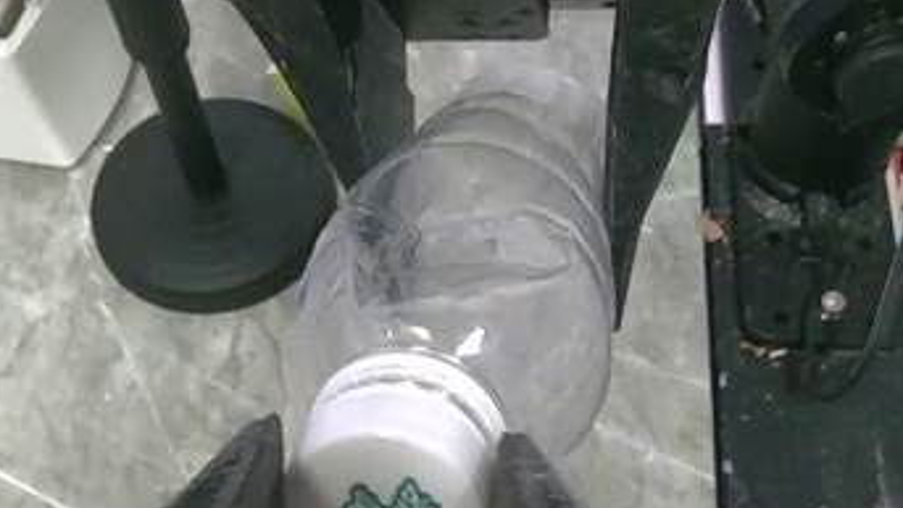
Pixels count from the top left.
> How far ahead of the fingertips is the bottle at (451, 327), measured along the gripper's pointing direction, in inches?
About 1.0 inches.
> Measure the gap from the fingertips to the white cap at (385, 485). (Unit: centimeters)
About 1.1 centimeters.
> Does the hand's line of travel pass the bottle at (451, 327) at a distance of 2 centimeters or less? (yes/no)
Yes.
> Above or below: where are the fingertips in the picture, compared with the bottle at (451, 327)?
Below.
